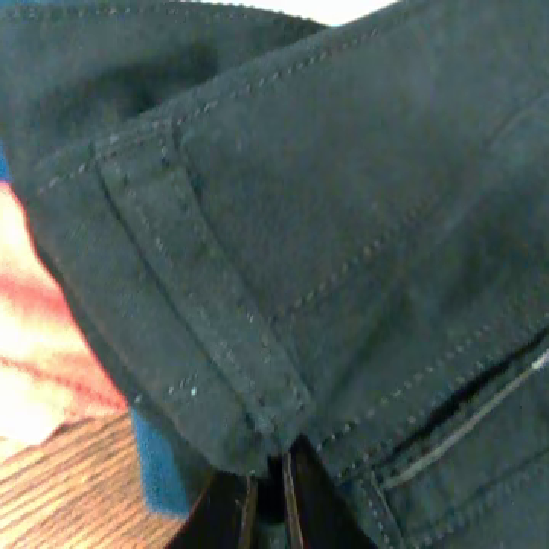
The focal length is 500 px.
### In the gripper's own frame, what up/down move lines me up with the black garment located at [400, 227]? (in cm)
Up: 2.1 centimetres.

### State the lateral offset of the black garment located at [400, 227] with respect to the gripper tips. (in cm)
Right: 3.7 centimetres.

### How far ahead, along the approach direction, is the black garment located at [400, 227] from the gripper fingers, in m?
0.072 metres.

